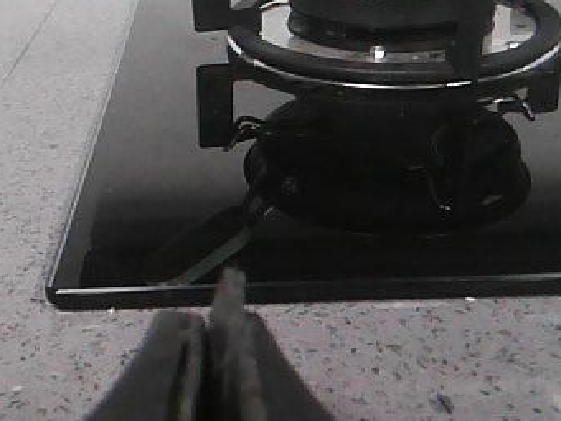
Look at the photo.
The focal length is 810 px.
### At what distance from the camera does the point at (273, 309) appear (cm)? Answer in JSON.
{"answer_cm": 24.3}

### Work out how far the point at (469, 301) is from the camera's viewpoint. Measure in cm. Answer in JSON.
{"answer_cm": 24.7}

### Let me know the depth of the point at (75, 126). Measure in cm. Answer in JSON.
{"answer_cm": 36.6}

